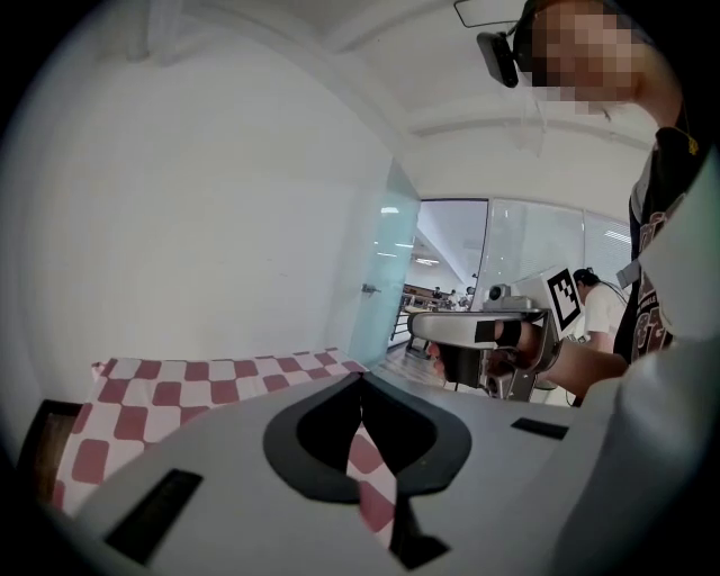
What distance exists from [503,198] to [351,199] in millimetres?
1738

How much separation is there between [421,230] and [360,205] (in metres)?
1.668

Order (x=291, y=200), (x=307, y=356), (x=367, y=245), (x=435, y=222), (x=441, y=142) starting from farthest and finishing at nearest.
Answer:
(x=435, y=222)
(x=441, y=142)
(x=367, y=245)
(x=291, y=200)
(x=307, y=356)

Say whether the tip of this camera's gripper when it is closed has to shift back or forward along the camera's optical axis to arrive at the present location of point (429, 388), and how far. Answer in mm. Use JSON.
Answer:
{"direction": "back", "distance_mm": 33}

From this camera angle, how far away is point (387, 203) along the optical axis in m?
1.606

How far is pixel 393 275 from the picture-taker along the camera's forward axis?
1.957 meters

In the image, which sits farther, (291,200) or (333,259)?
(333,259)

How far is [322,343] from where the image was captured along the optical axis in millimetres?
1438

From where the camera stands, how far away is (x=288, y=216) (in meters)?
0.977

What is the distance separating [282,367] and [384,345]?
1900mm

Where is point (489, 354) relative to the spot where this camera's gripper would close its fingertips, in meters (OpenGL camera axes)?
(0.139, -0.017, -0.046)

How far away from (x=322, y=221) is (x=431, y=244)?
100.48 inches

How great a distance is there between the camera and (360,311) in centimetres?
161.1

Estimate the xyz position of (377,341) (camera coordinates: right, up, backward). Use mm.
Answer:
(236, -615, -2039)

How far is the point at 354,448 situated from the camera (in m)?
0.266

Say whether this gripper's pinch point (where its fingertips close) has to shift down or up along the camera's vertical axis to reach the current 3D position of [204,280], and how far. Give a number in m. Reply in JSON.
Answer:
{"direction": "up", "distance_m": 0.111}

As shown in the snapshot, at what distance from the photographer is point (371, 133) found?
1.261 metres

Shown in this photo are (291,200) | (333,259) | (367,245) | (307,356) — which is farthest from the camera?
(367,245)

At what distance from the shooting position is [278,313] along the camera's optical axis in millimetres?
1080

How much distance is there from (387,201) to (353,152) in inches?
23.18

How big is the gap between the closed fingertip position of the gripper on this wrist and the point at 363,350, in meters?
1.837

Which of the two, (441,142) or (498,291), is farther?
(441,142)

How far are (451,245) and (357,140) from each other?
8.322 feet

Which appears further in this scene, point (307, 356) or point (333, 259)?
point (333, 259)

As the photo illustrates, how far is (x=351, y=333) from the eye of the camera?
159.5cm

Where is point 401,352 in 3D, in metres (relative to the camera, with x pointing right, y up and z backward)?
(0.763, -1.092, -2.891)

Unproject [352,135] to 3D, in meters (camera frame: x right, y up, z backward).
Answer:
(-0.047, 1.312, -1.129)
